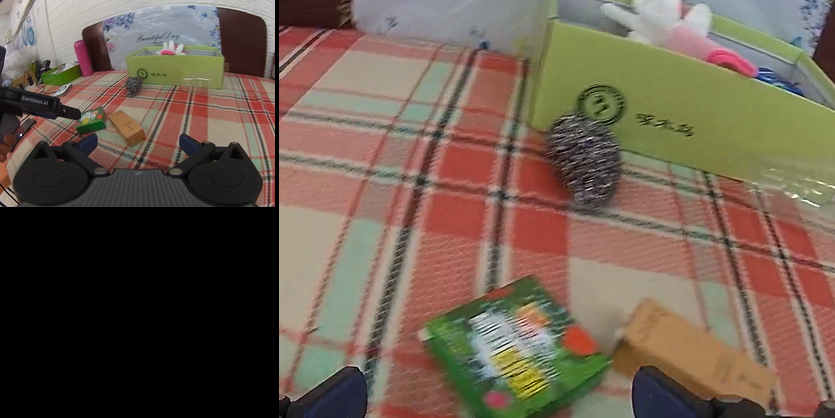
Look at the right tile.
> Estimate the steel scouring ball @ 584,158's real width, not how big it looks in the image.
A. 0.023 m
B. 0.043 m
B.
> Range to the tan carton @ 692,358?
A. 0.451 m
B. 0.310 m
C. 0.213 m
C.
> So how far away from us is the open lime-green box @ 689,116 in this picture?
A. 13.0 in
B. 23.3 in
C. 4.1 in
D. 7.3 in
A.
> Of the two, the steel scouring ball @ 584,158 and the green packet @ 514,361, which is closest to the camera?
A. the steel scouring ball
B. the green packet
B.
